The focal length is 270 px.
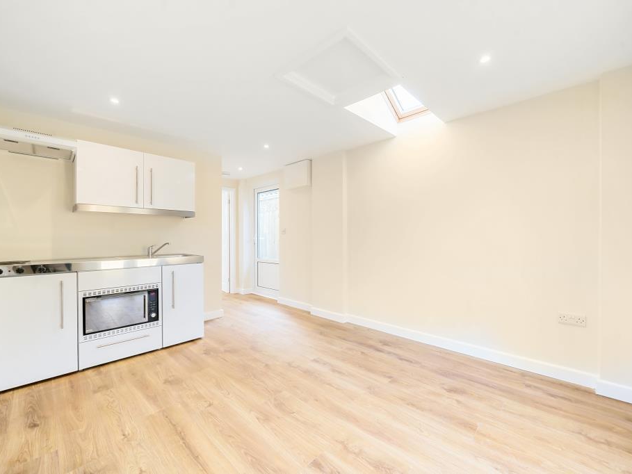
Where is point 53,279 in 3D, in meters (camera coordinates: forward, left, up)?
(2.37, 2.28, -0.36)

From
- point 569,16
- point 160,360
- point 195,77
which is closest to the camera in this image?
point 569,16

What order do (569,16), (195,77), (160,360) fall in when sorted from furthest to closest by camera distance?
(160,360)
(195,77)
(569,16)

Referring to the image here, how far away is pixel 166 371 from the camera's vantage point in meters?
2.49

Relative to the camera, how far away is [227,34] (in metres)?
1.70

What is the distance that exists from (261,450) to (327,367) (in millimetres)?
1087

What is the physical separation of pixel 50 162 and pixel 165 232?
1289 millimetres

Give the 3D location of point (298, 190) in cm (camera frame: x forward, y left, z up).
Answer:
(478, 30, 83)

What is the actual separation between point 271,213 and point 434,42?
4245mm

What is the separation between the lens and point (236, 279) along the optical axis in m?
5.94

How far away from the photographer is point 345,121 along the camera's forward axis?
300cm

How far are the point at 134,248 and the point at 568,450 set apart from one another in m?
4.24

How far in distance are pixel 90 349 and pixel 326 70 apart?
3.22 m

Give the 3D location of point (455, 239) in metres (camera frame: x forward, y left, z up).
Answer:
(2.94, -1.53, -0.02)

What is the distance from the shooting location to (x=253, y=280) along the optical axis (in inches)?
232

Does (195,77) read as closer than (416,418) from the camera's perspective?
No

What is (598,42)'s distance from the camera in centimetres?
176

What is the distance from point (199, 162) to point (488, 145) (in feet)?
11.9

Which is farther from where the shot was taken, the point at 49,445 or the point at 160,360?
the point at 160,360

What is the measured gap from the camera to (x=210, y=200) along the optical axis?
4.00 m

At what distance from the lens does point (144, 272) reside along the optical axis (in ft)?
9.43

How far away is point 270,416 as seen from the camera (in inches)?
72.4

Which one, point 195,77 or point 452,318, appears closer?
point 195,77
